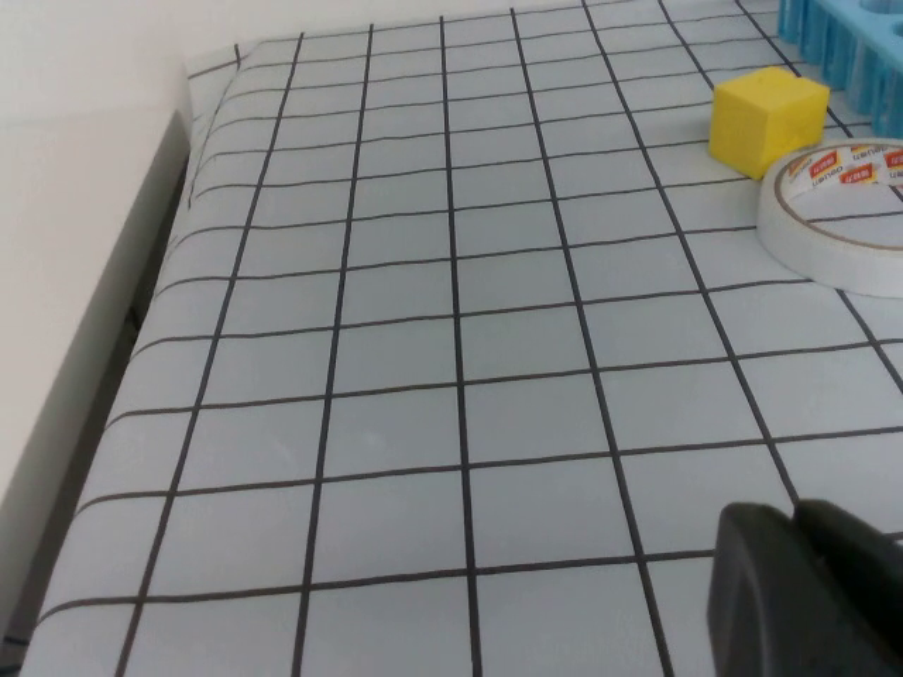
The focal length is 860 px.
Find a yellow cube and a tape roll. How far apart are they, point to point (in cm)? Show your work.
Yellow cube: at (769, 112), depth ≈ 38.2 cm
Tape roll: at (851, 261), depth ≈ 32.9 cm
Gap across the image ≈ 7.2 cm
Depth gap = 38.2 - 32.9 = 5.3 cm
Total distance = √(gap across the image² + depth gap²) = √(7.2² + 5.3²) = 8.9 cm
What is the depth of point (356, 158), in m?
0.47
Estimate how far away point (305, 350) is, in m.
0.34
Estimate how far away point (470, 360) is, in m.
0.33
